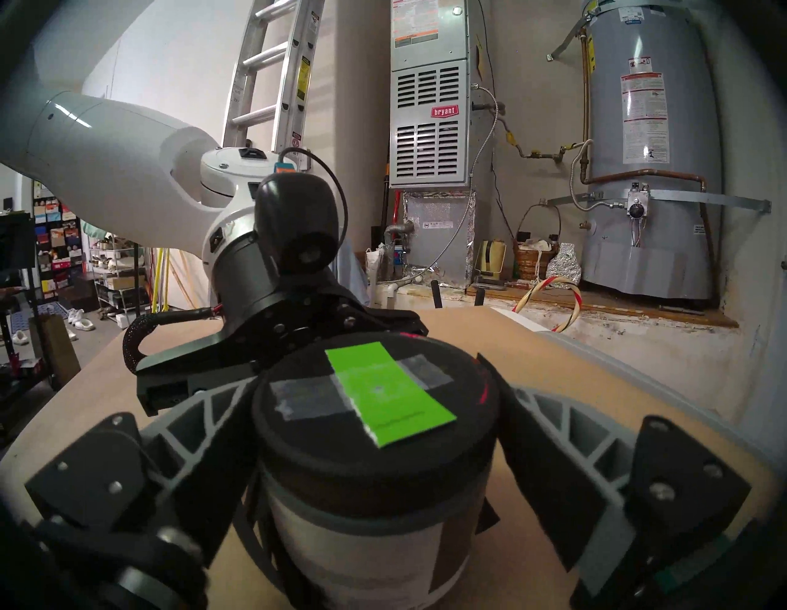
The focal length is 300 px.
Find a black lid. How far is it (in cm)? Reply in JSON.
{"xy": [326, 460], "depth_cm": 6.5}
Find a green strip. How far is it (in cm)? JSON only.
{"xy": [394, 409], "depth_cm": 8.0}
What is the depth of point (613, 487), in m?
0.052
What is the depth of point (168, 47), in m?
1.808
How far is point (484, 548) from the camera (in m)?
0.107
